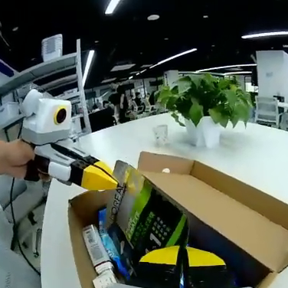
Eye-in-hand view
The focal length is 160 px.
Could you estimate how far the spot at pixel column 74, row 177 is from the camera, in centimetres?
19.7
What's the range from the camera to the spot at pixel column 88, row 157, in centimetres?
23.2
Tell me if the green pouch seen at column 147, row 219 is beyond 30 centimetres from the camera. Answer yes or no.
no
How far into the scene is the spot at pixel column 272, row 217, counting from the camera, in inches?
7.4
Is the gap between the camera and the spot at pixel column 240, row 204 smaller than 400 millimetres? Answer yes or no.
yes
